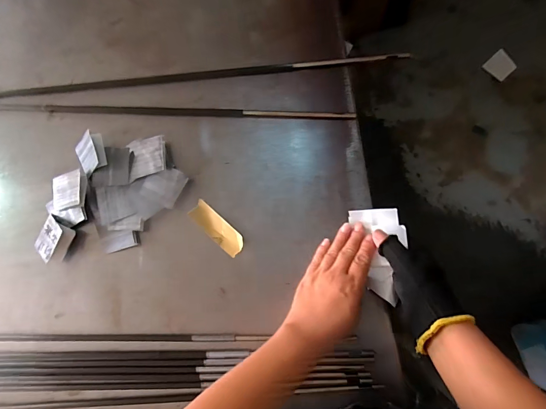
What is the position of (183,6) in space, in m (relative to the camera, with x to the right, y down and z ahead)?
(-0.138, -0.299, 0.517)

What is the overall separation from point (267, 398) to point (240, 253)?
18.7 centimetres

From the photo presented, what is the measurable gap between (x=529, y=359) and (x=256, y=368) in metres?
1.179

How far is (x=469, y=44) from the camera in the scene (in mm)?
1448

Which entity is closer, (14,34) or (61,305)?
(61,305)

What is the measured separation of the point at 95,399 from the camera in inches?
16.97

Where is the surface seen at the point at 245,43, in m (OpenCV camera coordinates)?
(-0.043, -0.235, 0.502)

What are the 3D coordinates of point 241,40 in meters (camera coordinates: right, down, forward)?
(-0.049, -0.240, 0.503)

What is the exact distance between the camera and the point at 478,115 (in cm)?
136.7

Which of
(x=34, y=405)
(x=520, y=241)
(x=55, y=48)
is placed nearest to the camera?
(x=34, y=405)

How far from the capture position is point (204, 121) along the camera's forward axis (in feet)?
1.601

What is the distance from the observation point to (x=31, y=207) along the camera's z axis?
0.476 metres

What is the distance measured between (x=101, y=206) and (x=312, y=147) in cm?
31.2

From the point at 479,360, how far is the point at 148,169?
1.490 feet

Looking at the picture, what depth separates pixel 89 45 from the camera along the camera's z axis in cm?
52.3

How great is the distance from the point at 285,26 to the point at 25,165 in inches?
17.47

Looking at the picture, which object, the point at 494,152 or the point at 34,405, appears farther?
the point at 494,152

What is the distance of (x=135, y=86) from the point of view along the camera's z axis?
50.2cm

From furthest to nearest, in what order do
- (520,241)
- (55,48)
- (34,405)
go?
(520,241) → (55,48) → (34,405)

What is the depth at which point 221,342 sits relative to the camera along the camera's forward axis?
42.0cm

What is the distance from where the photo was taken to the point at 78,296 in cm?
45.2

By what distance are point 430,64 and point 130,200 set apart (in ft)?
4.791
